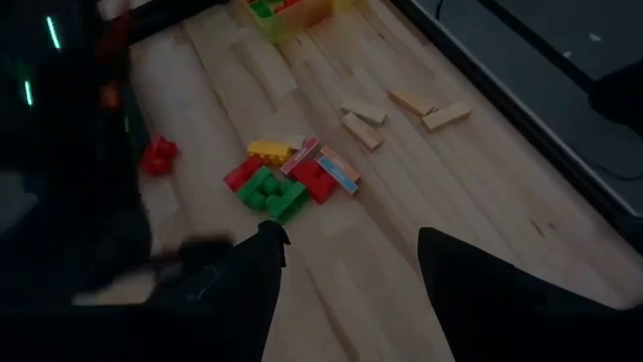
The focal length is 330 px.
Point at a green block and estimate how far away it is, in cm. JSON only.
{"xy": [284, 205], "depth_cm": 47.0}
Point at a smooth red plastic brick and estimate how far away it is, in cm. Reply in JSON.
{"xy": [308, 174], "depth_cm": 49.4}
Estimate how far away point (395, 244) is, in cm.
46.1
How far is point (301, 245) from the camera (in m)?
0.476
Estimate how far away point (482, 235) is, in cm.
45.2
